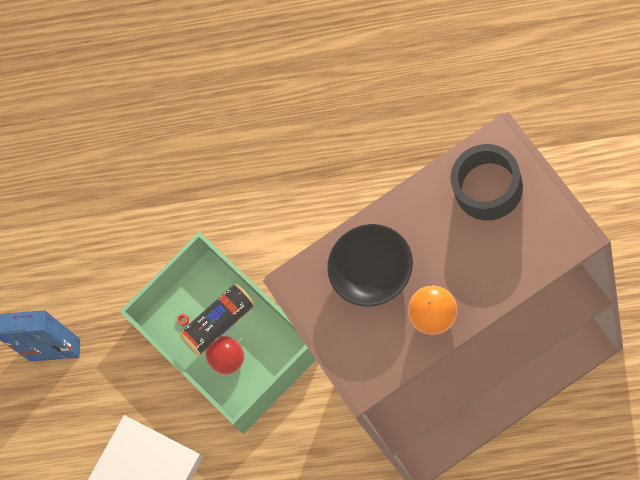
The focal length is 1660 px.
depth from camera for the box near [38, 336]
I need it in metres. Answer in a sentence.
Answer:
The scene depth at the box near [38, 336] is 2.86 metres.
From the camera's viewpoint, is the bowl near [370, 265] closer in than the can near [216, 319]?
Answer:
Yes.
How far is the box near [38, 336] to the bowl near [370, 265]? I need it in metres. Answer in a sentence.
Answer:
The real-world distance between the box near [38, 336] and the bowl near [370, 265] is approximately 0.77 metres.
